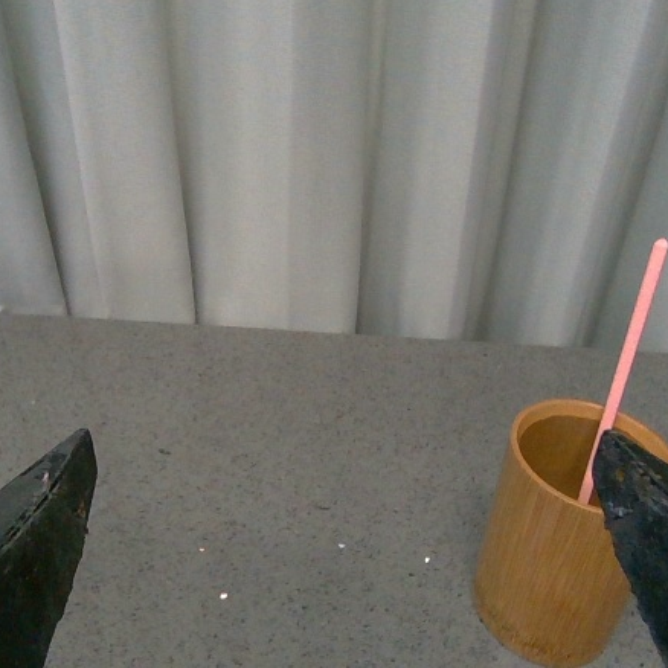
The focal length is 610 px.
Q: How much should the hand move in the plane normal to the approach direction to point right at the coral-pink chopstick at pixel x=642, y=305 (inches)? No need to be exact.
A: Move 7 in right and 3 in down.
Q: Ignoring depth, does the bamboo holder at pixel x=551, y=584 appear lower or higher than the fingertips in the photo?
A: In the photo, the bamboo holder at pixel x=551, y=584 appears lower than the fingertips.
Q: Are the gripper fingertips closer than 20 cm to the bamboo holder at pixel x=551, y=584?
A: No.
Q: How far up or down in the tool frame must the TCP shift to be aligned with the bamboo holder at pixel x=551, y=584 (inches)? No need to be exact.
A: It's 8 in down in the gripper's frame.
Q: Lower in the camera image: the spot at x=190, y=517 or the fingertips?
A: The spot at x=190, y=517 is lower in the camera image.
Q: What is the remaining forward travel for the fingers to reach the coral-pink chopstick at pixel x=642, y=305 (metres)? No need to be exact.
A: 0.20 m or so.
